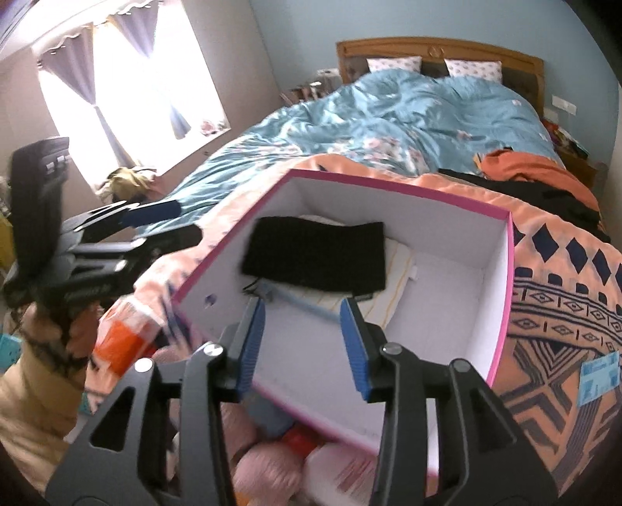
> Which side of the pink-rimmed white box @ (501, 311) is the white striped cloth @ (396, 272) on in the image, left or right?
Left
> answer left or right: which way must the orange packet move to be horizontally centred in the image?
Right
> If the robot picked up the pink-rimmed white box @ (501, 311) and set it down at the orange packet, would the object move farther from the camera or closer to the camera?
Farther
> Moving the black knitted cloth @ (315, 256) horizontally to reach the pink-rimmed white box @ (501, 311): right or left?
Right
